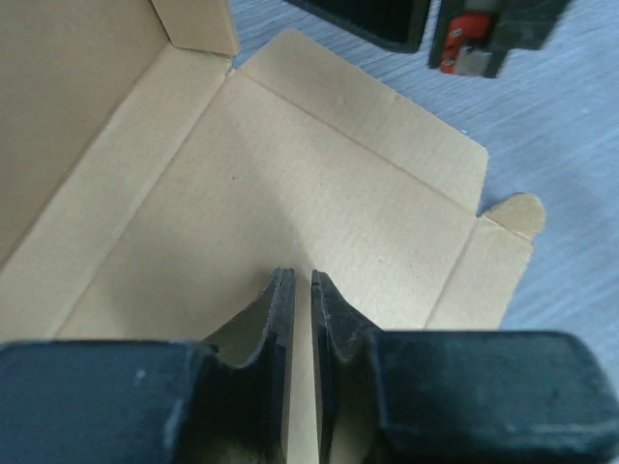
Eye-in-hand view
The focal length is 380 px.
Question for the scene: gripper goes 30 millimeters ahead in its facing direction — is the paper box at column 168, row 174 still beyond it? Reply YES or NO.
YES
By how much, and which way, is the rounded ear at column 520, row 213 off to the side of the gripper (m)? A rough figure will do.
0.10 meters to the right
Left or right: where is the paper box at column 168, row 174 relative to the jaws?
left
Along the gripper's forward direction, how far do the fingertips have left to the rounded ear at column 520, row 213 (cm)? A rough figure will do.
4 centimeters
